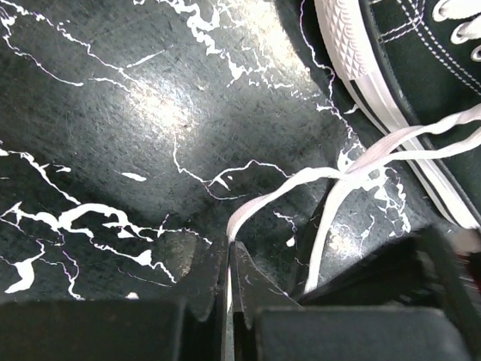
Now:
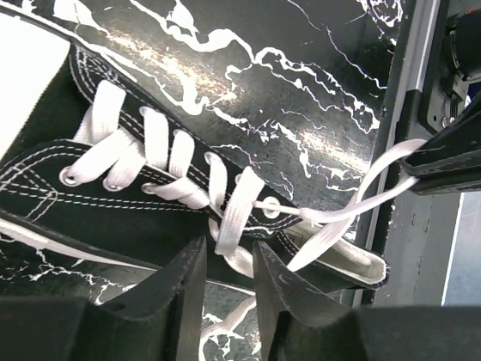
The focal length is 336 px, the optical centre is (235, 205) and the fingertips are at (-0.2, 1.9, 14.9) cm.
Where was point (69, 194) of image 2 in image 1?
[426, 27]
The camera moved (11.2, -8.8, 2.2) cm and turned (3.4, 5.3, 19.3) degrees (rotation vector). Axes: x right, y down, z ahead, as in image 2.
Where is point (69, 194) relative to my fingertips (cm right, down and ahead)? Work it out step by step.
In image 1: (426, 27)
Lens distortion: small
Corrected for the turn = (426, 27) rotated by (-3.4, -5.3, -19.3) degrees = (322, 14)
Parallax in x = 322 - 69 = 253 px
Pixels from centre = 322 - 235 = 87 px
Depth = (focal length * move right - pixels from centre * move ahead) / parallax = (336 * 11.2 - 87 * 2.2) / 253 = (3763.2 - 191.4) / 253 = 3571.8 / 253 = 14.1 cm
Right of the camera = (x - centre x) * depth / focal length = (69 - 235) * 14.1 / 336 = -7.0 cm
Down from the camera = (y - centre y) * depth / focal length = (194 - 205) * 14.1 / 336 = -0.5 cm
Offset = (right, down, depth) - fingertips = (-7.0, -0.5, 14.1) - (-0.2, 1.9, 14.9) = (-6.8, -2.4, -0.8) cm
If I closed now, would that point be between the fingertips? no
